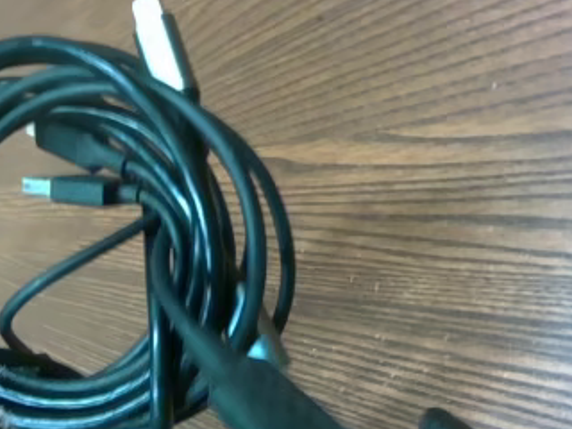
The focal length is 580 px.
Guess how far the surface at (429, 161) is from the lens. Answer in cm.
It's roughly 23.7 cm from the lens.
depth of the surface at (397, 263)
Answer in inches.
I'd estimate 9.2 in.
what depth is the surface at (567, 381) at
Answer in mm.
182 mm, roughly.
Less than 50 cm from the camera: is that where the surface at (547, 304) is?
Yes
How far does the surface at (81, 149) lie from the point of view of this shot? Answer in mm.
Estimated at 146 mm.
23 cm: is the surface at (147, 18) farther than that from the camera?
No
